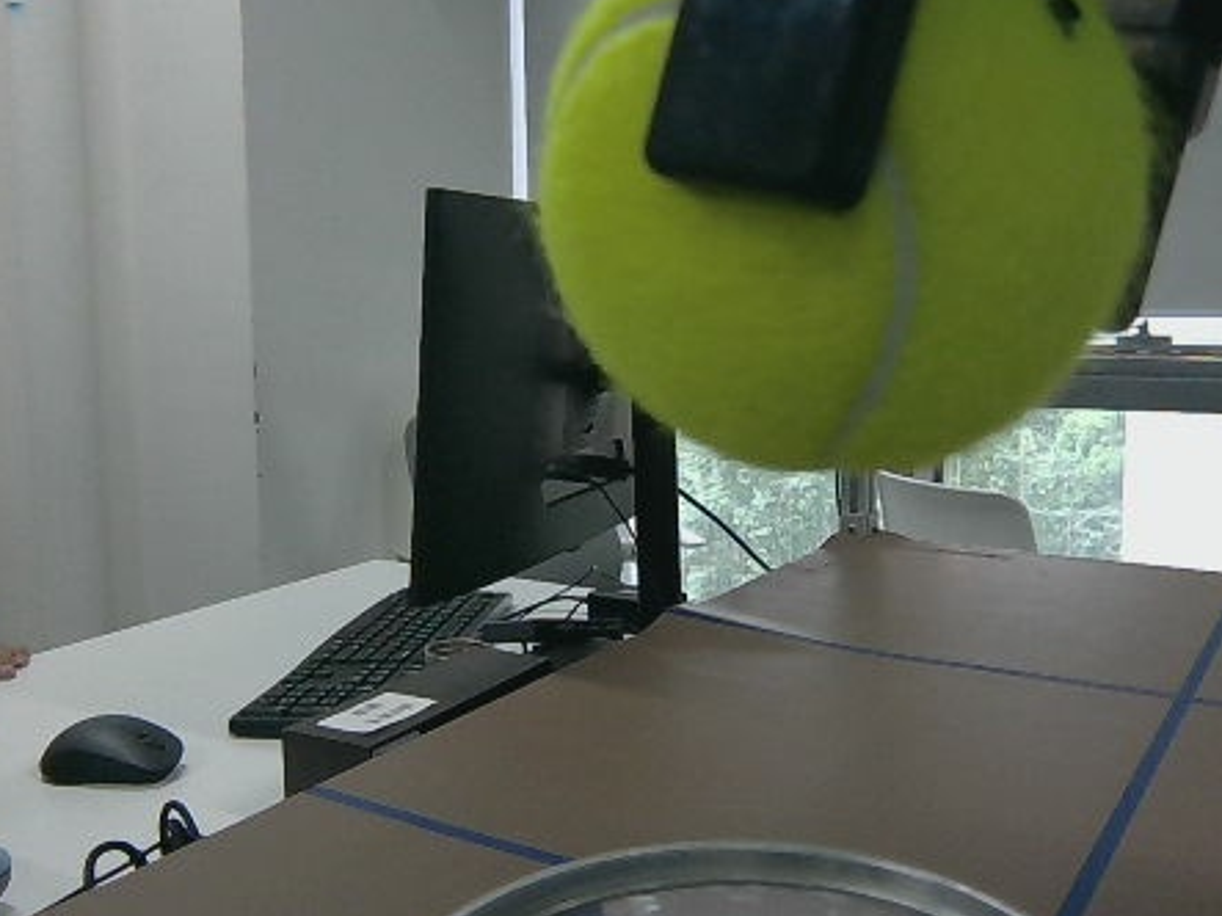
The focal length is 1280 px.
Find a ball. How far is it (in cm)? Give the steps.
Pixel: (873, 335)
Edge pixels: (542, 207), (1148, 167)
Size in pixels = sqrt((1148 - 542)^2 + (207 - 167)^2) = 607 px
Physical size: about 6.1 cm
Depth = focal length * physical size / size in pixels = 1280 * 6.1 / 607 = 12.9 cm
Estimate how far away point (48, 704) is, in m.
1.152
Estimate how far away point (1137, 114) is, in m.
0.127
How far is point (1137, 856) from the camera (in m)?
0.623
